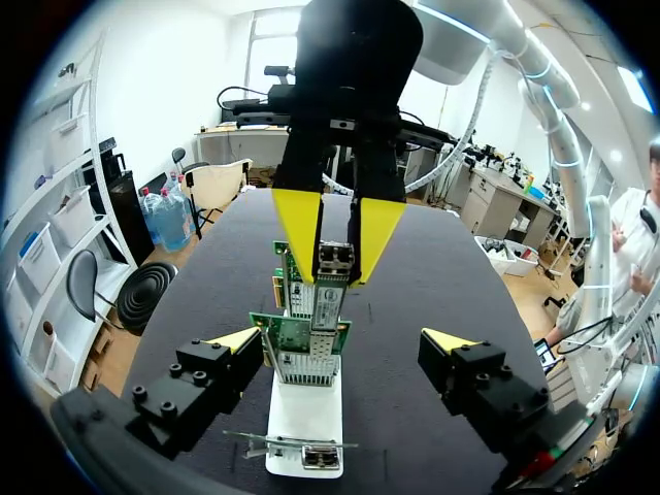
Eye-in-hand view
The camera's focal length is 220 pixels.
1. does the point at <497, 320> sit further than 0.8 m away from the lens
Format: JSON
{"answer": false}
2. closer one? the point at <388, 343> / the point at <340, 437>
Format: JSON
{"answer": "point at <340, 437>"}
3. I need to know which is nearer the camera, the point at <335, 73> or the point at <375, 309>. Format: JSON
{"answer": "point at <335, 73>"}
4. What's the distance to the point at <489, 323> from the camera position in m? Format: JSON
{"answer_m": 0.314}
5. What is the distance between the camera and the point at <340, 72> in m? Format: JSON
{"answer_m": 0.104}
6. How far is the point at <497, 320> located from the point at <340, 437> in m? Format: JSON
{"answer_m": 0.342}
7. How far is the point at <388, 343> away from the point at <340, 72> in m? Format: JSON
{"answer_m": 0.308}
